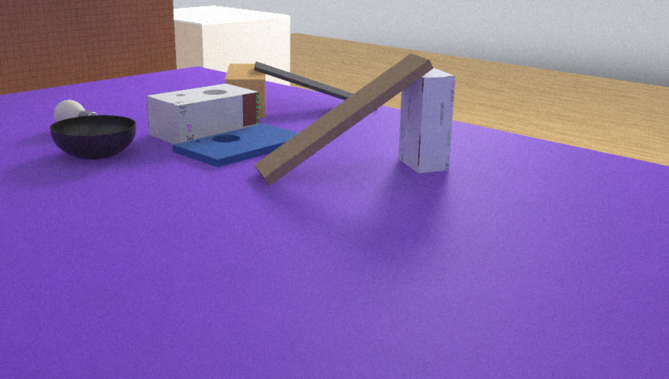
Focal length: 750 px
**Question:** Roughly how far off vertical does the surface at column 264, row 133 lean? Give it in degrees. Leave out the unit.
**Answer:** 90

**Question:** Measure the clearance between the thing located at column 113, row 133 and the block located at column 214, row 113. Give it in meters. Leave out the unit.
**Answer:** 0.039

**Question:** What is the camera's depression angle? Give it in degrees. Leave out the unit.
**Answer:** 19

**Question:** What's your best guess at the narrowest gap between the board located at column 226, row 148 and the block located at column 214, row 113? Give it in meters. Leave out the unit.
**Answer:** 0.005

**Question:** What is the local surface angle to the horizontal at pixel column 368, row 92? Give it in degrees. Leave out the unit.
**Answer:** 32

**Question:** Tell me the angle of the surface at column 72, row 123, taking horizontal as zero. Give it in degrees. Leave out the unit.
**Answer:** 84

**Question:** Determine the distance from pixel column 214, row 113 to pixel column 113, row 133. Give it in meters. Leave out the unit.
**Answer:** 0.128

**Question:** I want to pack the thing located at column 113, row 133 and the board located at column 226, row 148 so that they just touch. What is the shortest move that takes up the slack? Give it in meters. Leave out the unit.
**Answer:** 0.039

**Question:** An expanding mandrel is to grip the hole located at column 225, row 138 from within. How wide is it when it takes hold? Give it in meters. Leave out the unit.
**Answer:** 0.032

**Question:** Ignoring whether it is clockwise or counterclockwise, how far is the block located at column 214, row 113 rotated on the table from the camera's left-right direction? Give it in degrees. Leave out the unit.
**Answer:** 44

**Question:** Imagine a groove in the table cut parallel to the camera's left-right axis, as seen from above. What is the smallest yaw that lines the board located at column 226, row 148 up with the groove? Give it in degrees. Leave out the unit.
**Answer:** 47

